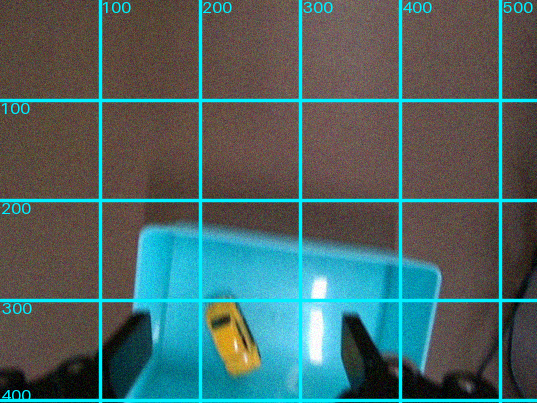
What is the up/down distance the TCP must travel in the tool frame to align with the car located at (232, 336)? Nudge it 14.0 cm down.
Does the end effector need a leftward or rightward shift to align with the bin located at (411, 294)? That's right.
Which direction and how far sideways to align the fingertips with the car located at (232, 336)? Looks like 3.5 cm left.
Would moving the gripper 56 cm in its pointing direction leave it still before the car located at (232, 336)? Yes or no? No.
